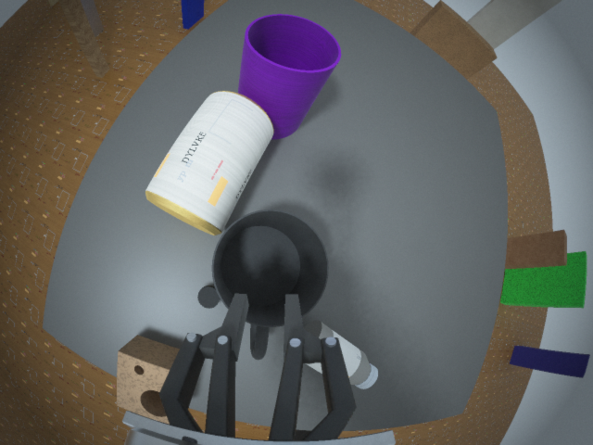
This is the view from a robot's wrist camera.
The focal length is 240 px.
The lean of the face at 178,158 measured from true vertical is 65 degrees.
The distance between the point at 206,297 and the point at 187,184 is 107 mm.
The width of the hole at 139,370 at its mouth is 9 mm.
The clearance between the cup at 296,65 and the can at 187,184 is 7 mm.
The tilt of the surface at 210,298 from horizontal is 0 degrees.
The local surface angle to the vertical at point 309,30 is 0 degrees.
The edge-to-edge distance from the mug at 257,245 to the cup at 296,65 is 94 mm.
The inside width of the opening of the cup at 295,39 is 76 mm.
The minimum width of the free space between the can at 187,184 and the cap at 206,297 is 48 mm.
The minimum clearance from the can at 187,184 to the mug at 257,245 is 5 mm.
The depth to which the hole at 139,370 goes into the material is 10 mm.
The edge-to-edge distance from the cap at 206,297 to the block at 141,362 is 53 mm.
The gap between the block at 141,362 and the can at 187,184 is 119 mm.
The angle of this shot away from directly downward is 18 degrees.
